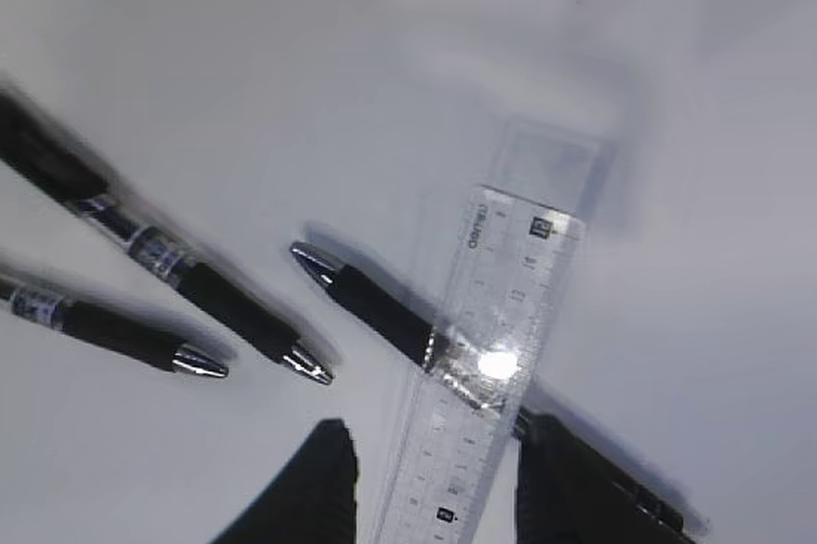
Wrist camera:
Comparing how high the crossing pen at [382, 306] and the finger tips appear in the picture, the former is higher.
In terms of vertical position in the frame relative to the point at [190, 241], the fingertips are further down.
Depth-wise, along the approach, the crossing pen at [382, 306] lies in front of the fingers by 87 millimeters.
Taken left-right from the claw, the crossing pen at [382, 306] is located 12 millimeters left.
